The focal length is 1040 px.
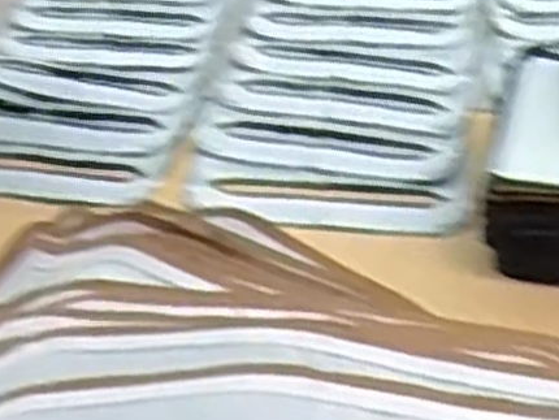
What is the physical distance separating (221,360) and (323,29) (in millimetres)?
488

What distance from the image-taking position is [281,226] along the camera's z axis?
0.718 m

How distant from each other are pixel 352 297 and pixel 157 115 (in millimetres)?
272

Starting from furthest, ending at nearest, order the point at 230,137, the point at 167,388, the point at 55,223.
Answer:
the point at 230,137, the point at 55,223, the point at 167,388

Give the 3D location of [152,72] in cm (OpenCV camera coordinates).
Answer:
(-10.8, -11.8, 87.9)

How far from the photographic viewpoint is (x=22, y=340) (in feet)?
1.844

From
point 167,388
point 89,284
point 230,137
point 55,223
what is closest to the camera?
point 167,388

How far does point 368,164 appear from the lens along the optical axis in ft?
2.538

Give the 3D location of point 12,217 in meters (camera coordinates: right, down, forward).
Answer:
(-0.185, 0.006, 0.709)

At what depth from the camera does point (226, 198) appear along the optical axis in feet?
2.463

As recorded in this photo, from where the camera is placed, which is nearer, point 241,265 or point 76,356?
point 76,356

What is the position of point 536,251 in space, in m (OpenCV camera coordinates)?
(0.162, 0.026, 0.669)

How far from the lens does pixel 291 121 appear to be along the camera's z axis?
0.820 meters

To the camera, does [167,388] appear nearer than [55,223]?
Yes

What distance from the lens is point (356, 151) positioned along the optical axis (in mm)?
788

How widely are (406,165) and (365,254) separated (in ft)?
0.334

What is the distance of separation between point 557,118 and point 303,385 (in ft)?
0.995

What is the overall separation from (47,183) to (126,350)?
0.254 meters

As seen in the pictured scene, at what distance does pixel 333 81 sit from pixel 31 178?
0.272 m

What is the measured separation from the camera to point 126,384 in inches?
20.23

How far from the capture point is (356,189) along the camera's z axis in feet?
2.462

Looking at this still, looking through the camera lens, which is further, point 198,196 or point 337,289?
point 198,196

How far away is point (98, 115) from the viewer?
2.698ft
